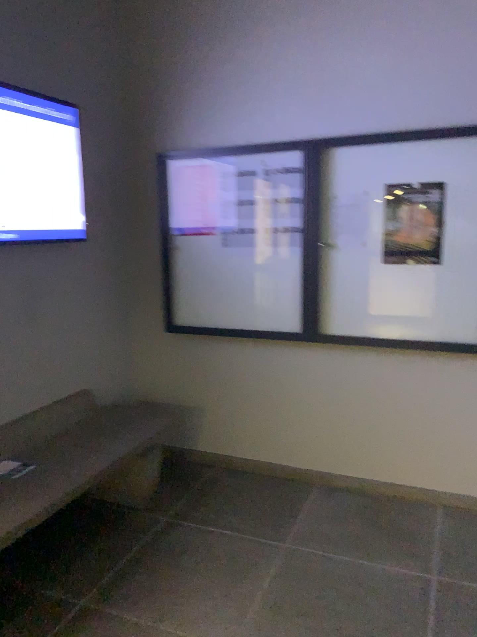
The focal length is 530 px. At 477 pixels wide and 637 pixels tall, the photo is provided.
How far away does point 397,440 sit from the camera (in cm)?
299

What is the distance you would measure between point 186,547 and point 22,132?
6.99ft

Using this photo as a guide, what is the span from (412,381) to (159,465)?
60.9 inches

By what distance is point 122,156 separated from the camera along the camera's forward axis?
11.0 ft

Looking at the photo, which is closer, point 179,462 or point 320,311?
point 320,311

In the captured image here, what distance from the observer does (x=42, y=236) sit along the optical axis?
8.65 ft

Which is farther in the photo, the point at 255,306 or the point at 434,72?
the point at 255,306

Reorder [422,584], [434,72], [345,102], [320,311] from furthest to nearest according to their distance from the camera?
[320,311]
[345,102]
[434,72]
[422,584]

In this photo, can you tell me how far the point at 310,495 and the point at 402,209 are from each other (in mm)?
1678

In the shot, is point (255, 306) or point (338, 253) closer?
point (338, 253)

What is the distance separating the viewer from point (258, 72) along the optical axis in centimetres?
299

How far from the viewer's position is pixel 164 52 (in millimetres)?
3203

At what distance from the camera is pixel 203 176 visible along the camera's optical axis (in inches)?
127

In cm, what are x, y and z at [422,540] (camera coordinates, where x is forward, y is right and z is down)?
(258, 90, 112)

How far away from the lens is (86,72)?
3.00 m

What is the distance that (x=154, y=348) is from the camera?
11.7 ft

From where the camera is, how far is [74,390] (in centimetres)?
304

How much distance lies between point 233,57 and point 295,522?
260 cm

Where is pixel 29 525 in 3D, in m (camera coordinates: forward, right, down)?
(2.02, -0.79, 0.81)

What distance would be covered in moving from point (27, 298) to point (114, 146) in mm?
1186

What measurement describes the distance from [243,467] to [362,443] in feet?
2.57

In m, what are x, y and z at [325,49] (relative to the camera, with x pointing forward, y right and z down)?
(2.83, 0.47, -1.40)

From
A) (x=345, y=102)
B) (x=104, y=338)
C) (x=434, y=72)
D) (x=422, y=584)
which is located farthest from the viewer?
(x=104, y=338)
